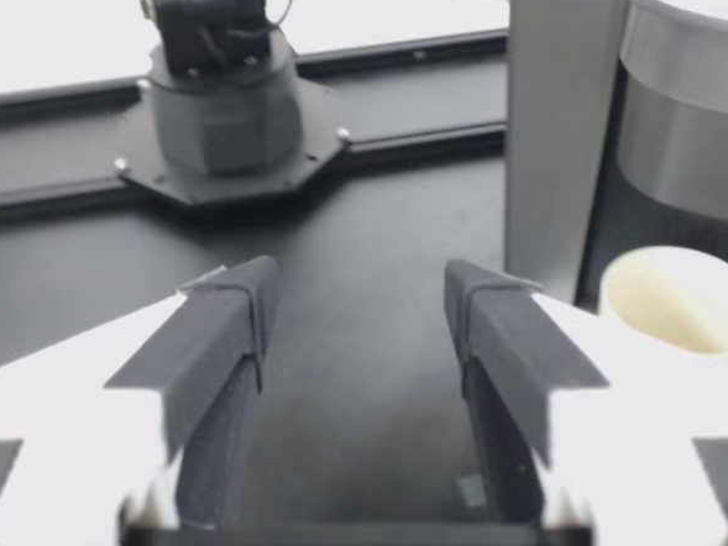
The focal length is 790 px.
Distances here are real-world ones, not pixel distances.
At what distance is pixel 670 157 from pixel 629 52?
0.05 m

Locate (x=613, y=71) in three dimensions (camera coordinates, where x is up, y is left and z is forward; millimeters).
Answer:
(96, -118, 375)

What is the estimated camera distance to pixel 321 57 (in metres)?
0.81

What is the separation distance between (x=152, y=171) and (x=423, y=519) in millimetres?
375

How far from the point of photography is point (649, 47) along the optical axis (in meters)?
0.30

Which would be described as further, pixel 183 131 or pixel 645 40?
pixel 183 131

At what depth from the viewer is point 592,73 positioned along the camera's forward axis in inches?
15.17

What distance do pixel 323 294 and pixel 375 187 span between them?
139 mm

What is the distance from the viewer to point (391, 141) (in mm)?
699

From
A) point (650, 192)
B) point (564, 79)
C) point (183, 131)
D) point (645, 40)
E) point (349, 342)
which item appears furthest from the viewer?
point (183, 131)

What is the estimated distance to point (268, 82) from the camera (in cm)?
62.7

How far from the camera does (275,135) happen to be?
0.65m

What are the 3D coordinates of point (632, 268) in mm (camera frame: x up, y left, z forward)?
(2, -145, 428)

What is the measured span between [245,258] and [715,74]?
409mm

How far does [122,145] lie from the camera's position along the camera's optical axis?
0.69 metres

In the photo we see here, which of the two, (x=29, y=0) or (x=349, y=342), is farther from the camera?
(x=29, y=0)

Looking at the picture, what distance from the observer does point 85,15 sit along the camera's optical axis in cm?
92.1

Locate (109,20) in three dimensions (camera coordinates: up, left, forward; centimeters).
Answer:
(29.9, 30.1, 92.9)

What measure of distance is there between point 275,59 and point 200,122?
0.261ft

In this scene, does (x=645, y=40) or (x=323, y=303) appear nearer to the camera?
(x=645, y=40)

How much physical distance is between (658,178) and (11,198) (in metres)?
0.54

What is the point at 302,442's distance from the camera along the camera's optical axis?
490mm

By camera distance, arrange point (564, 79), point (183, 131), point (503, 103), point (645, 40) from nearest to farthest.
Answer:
point (645, 40)
point (564, 79)
point (183, 131)
point (503, 103)
